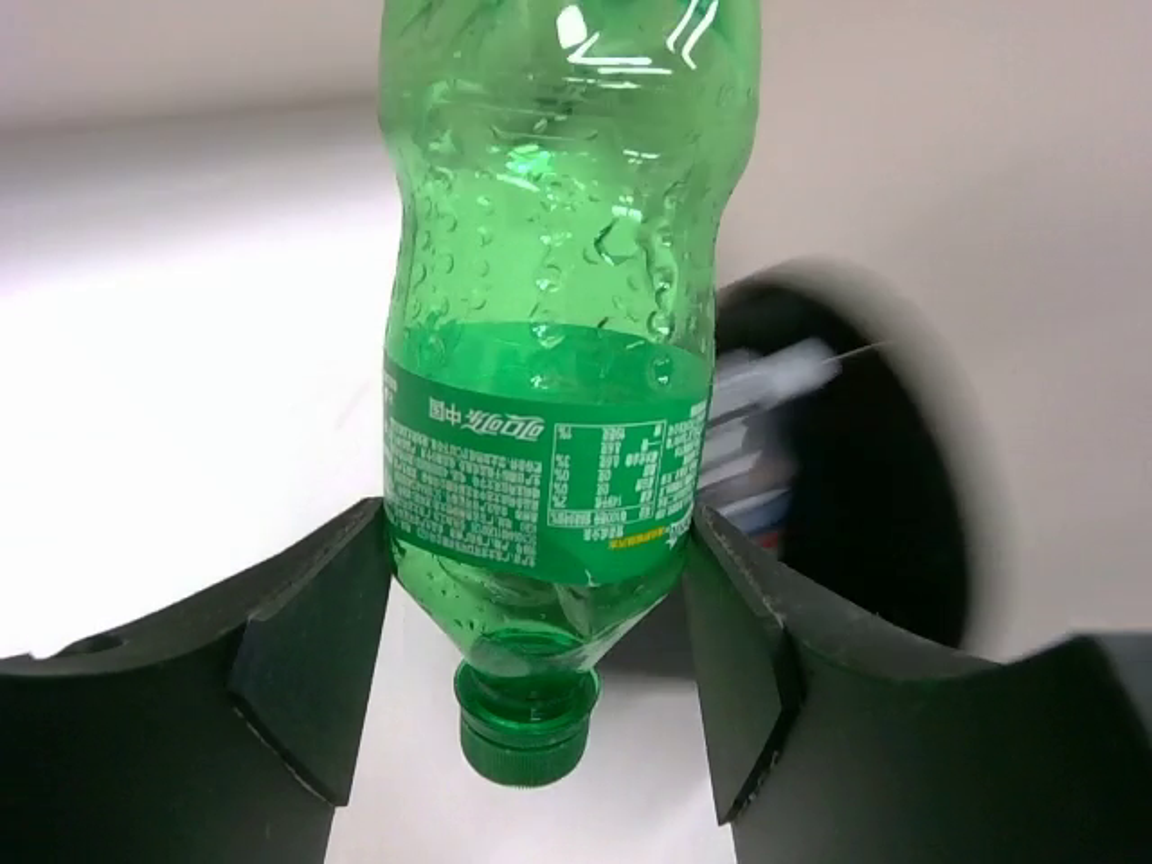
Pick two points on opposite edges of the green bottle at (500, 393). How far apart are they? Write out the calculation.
True span ~ 5.5 cm
Edge pixels: (386, 393), (708, 393)
Apparent span = 708 - 386 = 322 px
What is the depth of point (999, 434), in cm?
64.5
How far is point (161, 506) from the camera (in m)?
0.417
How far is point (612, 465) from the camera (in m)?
0.111
